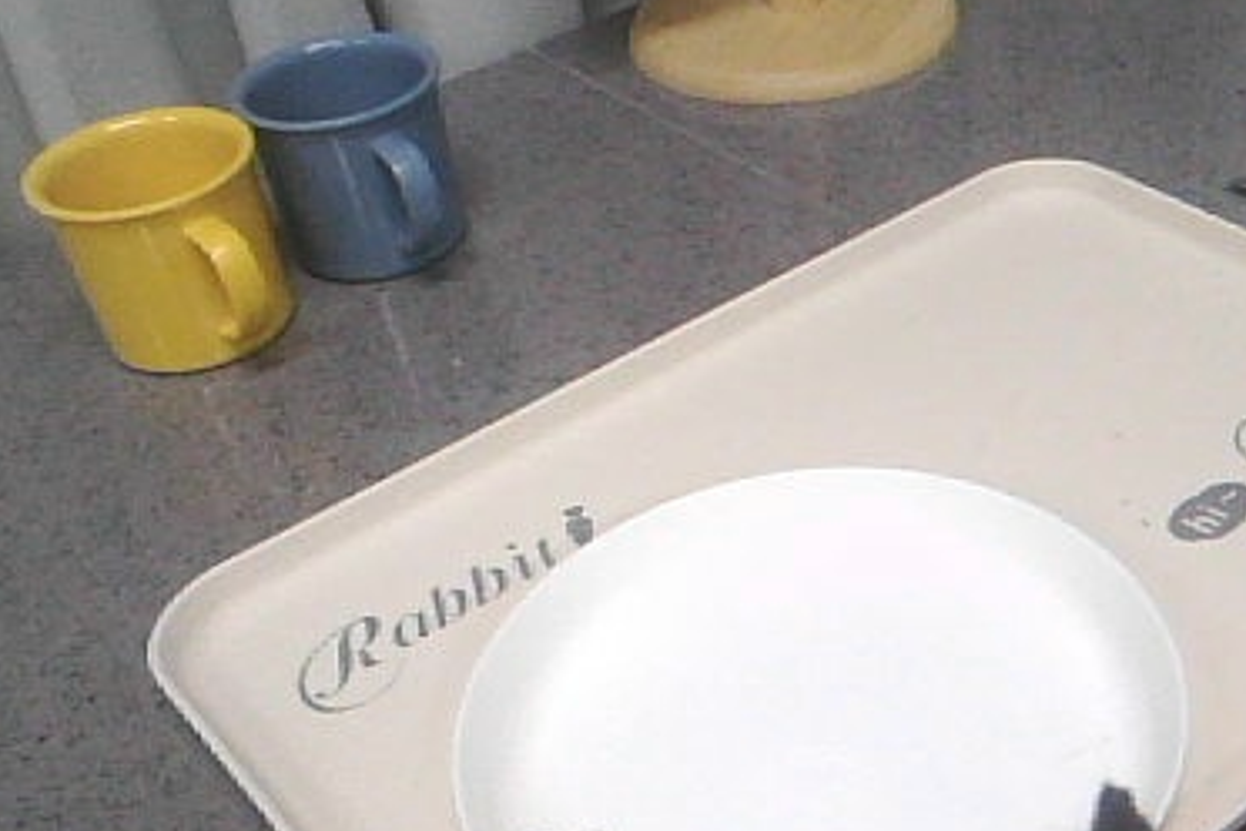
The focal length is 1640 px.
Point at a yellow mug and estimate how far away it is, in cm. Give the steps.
Pixel: (152, 196)
Opposite edges: (126, 117), (191, 370)
Span in pixels = √((191 - 126)² + (370 - 117)²) = 261 px
Actual span ≈ 9.2 cm
Depth = focal length × actual span / span in pixels = 1640 × 9.2 / 261 = 57.8 cm
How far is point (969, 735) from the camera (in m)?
0.42
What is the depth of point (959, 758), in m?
0.41
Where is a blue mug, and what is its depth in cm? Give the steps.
Pixel: (346, 112)
Opposite edges: (326, 38), (371, 278)
Span in pixels = √((371 - 326)² + (278 - 38)²) = 244 px
Actual span ≈ 9.2 cm
Depth = focal length × actual span / span in pixels = 1640 × 9.2 / 244 = 61.8 cm
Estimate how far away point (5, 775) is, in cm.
44.4
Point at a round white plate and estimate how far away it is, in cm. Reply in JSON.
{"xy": [835, 698], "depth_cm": 43.3}
